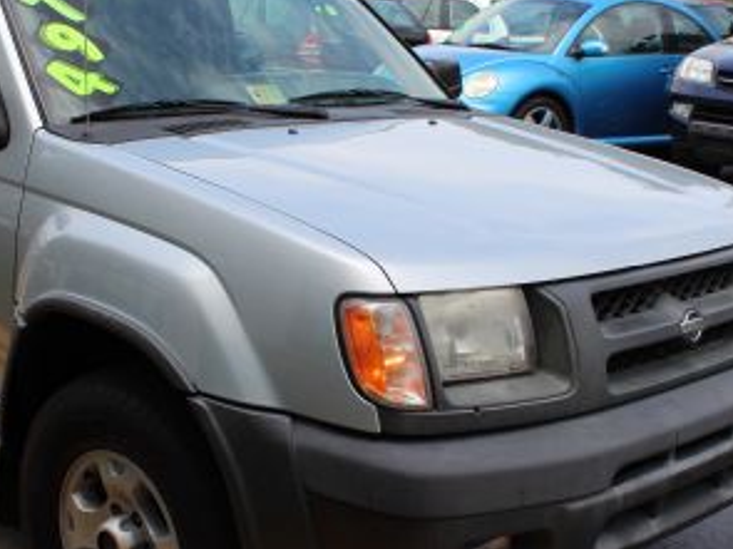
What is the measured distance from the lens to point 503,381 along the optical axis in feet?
9.60

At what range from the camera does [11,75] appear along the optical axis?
3669 mm

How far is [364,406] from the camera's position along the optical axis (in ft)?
9.20

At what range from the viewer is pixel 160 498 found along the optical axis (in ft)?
10.2

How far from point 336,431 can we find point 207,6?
1795 millimetres

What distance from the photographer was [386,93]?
4.40 meters

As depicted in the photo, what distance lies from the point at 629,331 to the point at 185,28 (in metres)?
1.69

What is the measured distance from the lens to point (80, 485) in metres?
3.39

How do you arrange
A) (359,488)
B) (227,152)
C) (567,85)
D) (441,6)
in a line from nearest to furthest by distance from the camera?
1. (359,488)
2. (227,152)
3. (567,85)
4. (441,6)

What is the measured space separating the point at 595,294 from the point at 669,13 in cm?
1064

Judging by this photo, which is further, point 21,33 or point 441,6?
point 441,6

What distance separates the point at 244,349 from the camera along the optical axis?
2919 mm

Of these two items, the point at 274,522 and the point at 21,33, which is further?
the point at 21,33

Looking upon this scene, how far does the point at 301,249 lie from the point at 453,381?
1.37ft

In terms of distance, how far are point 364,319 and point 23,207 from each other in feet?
3.83

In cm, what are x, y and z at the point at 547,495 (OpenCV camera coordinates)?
(37, 45, 286)

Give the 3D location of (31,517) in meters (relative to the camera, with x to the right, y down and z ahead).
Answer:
(-0.87, 0.63, 3.49)

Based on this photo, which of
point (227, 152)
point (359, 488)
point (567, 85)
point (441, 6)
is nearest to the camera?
point (359, 488)

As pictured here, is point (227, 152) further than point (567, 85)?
No

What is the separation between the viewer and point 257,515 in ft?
9.49

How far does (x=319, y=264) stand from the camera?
2858 millimetres

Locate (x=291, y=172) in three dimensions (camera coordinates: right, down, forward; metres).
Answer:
(-0.18, -0.25, 3.33)

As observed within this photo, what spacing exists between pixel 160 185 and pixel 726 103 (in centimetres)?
867
